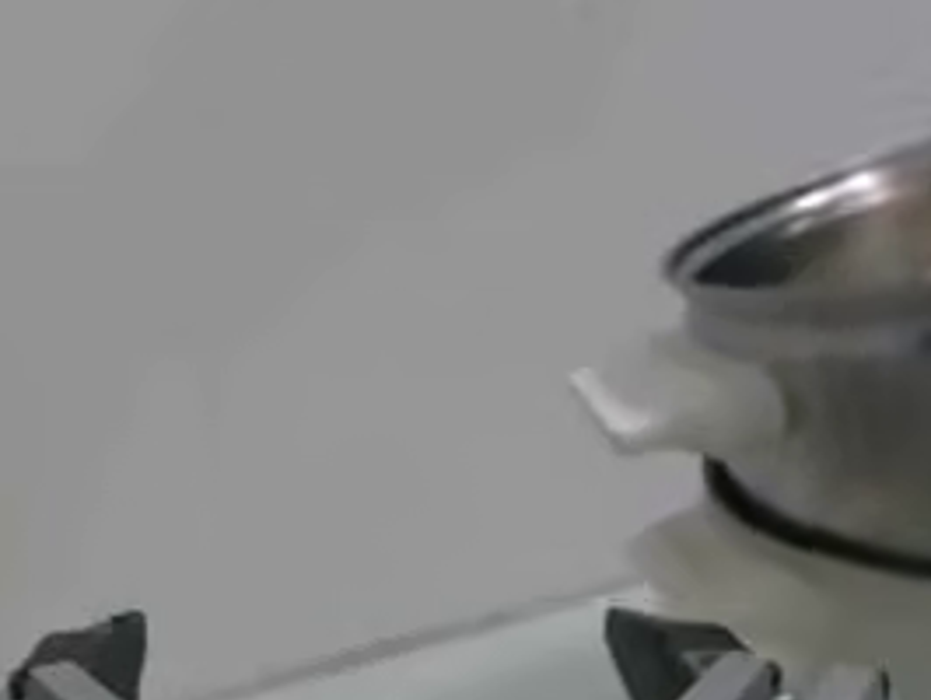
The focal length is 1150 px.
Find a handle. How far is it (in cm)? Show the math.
Pixel: (670, 397)
Endpoints: (599, 429), (756, 370)
Apparent size = √((756 − 599)² + (429 − 370)²) = 168 px
Physical size ≈ 4.5 cm
Distance from the camera = focal length × physical size / apparent size = 1150 × 4.5 / 168 = 30.8 cm
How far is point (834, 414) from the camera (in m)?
0.29
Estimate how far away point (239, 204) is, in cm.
62.7
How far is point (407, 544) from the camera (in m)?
0.66
